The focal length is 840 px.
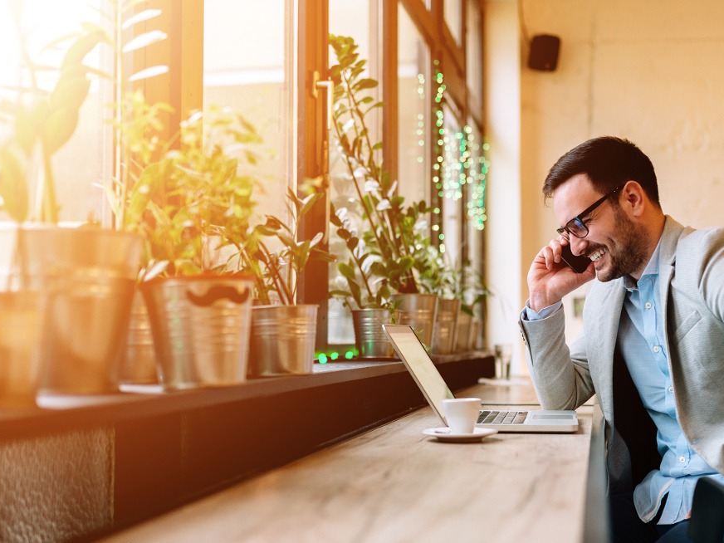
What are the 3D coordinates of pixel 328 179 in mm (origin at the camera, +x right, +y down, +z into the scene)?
(-91, -248, 2271)

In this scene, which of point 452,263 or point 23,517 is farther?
point 452,263

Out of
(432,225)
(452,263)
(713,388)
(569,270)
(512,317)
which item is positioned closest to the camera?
(713,388)

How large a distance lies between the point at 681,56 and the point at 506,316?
2348 millimetres

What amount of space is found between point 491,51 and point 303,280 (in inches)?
171

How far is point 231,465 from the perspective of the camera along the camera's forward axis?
1515 mm

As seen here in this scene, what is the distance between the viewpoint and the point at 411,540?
1.00 metres

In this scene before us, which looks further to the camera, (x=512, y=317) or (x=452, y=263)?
(x=512, y=317)

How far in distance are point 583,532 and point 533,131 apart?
5.47m

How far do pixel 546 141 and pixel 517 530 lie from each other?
18.0 ft

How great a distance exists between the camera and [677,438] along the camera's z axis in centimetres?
214

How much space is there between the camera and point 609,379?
2265mm

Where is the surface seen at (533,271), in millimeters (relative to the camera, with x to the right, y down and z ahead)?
(508, 1, 2473)

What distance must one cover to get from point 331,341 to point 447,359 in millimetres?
551

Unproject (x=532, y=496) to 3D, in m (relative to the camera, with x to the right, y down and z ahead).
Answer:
(0.25, 0.33, 1.24)

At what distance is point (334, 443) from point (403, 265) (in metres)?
0.84

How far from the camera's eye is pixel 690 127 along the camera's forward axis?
19.9 feet

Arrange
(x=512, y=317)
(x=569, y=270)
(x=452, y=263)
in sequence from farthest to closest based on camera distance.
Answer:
(x=512, y=317), (x=452, y=263), (x=569, y=270)

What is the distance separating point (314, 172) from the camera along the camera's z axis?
2251 millimetres

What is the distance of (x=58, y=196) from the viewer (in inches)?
51.6

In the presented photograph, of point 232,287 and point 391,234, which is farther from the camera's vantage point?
point 391,234

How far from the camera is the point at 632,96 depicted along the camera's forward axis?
243 inches

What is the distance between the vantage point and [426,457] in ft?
5.18
